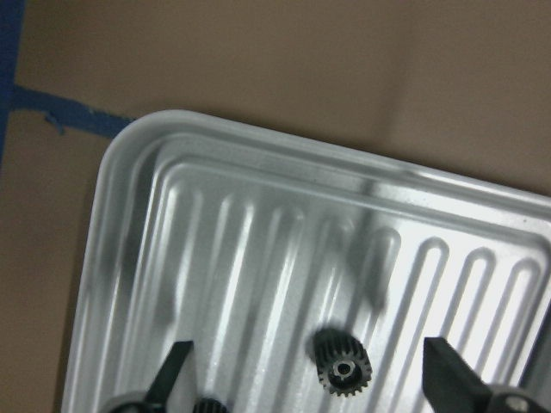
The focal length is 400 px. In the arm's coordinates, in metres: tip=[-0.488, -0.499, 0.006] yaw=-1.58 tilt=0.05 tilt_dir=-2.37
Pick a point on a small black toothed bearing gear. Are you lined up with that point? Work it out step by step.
Small black toothed bearing gear: pixel (343, 365)
Going straight down, the gripper lands at: (306, 348)
Offset right in the image ≈ 0.014 m
Offset up in the image ≈ -0.005 m
Image right, in the arm's axes = (cos(yaw), sin(yaw)) = (cos(-1.58), sin(-1.58)) = (-0.009, -1.000)
Image up, in the arm's axes = (-sin(yaw), cos(yaw)) = (1.000, -0.009)
Move = offset right × image right + offset up × image up = 0.014 × (-0.009, -1.000) + (-0.005) × (1.000, -0.009) = (-0.005, -0.014) m
New position = tip + move = (-0.488, -0.499) + (-0.005, -0.014) = (-0.493, -0.513) m
Distance to move = √((-0.005)² + (-0.014)²) = 0.015 m
Lined up (within 0.02 m)? 0.015 < 0.02, so yes
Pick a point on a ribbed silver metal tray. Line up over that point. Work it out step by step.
Ribbed silver metal tray: pixel (242, 238)
Going straight down, the gripper lands at: (306, 348)
Offset right in the image ≈ -0.024 m
Offset up in the image ≈ 0.047 m
Image right, in the arm's axes = (cos(yaw), sin(yaw)) = (cos(-1.58), sin(-1.58)) = (-0.009, -1.000)
Image up, in the arm's axes = (-sin(yaw), cos(yaw)) = (1.000, -0.009)
Move = offset right × image right + offset up × image up = -0.024 × (-0.009, -1.000) + 0.047 × (1.000, -0.009) = (0.047, 0.024) m
New position = tip + move = (-0.488, -0.499) + (0.047, 0.024) = (-0.441, -0.475) m
Distance to move = √(0.047² + 0.024²) = 0.053 m
Lined up before the move (within 0.02 m)? 0.053 ≥ 0.02, so no
